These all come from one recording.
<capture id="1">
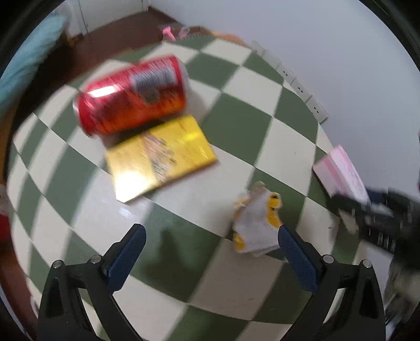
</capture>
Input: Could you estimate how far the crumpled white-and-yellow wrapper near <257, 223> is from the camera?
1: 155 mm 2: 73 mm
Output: 1
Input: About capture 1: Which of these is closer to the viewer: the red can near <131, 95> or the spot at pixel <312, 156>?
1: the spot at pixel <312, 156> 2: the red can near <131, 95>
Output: 2
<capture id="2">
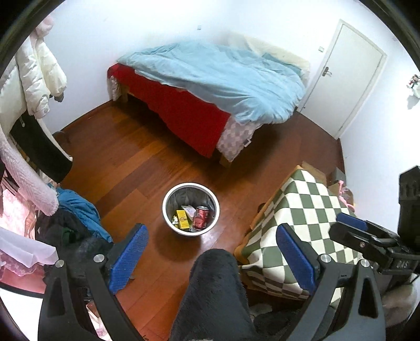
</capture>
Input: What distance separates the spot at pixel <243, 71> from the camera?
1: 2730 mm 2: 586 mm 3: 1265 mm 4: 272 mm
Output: 3
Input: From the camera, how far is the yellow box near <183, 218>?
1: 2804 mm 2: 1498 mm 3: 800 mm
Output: 3
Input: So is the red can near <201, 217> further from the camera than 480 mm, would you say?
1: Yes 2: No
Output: 1
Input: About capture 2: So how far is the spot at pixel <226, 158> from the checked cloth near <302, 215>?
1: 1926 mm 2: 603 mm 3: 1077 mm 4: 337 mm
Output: 2
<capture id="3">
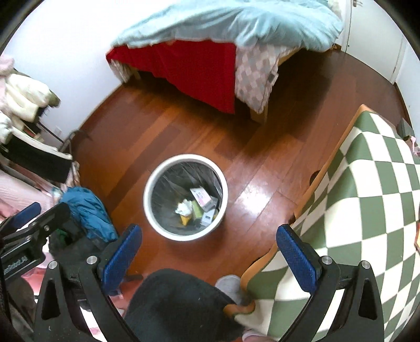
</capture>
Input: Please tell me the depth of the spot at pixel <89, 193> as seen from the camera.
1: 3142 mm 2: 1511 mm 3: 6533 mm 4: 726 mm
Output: 4
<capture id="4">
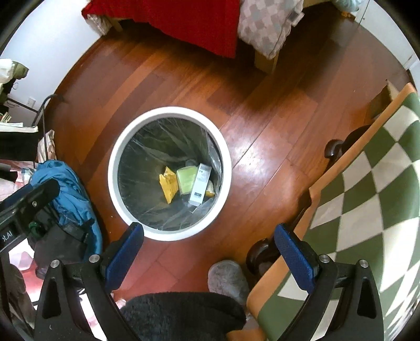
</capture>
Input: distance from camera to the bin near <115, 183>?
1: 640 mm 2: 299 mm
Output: 2
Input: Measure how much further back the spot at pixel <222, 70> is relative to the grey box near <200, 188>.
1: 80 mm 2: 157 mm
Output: 2
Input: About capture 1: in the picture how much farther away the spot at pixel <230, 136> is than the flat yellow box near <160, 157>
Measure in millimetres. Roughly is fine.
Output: 29 mm
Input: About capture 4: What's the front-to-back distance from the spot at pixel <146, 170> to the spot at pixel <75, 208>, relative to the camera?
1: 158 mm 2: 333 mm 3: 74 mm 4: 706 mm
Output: 3
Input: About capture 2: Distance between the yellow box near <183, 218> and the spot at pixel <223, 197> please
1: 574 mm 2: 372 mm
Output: 2
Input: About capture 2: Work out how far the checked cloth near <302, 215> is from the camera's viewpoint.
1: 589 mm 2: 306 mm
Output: 1
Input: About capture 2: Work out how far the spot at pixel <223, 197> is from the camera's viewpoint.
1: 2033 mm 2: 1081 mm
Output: 2
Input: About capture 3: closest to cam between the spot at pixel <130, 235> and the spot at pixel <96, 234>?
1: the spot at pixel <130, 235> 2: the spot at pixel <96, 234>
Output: 1
